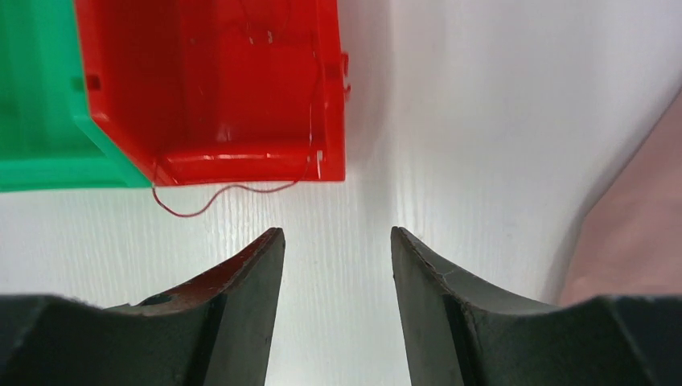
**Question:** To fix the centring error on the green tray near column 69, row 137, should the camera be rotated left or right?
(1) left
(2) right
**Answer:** (1)

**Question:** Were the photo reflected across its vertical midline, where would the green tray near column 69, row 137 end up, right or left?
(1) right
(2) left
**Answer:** (1)

